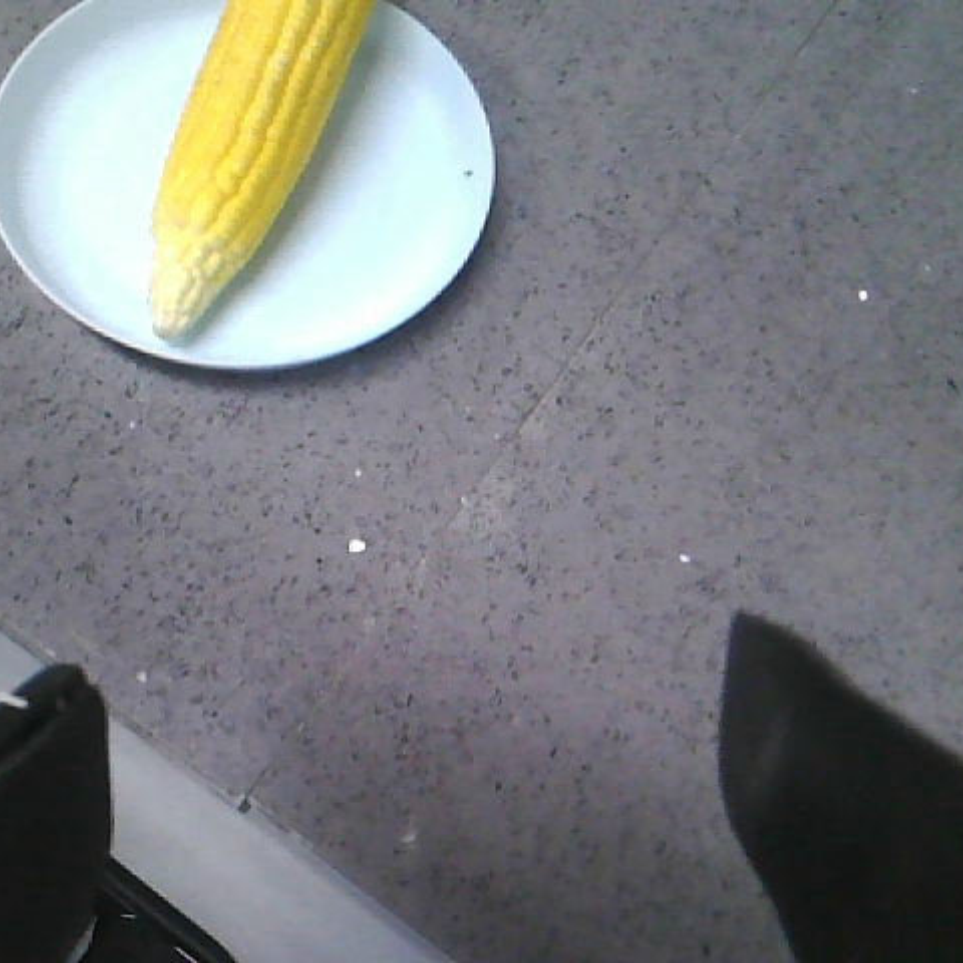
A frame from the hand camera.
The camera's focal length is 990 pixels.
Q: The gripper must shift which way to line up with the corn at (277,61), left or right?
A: Left.
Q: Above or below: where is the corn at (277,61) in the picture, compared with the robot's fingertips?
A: Above.
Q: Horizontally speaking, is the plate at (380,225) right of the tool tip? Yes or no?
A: No.
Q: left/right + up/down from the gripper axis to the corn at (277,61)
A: Left: 4.8 centimeters and up: 7.9 centimeters.
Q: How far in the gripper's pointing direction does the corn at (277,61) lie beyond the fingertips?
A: 26.6 centimeters.
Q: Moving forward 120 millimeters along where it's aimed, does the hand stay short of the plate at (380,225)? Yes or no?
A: Yes.
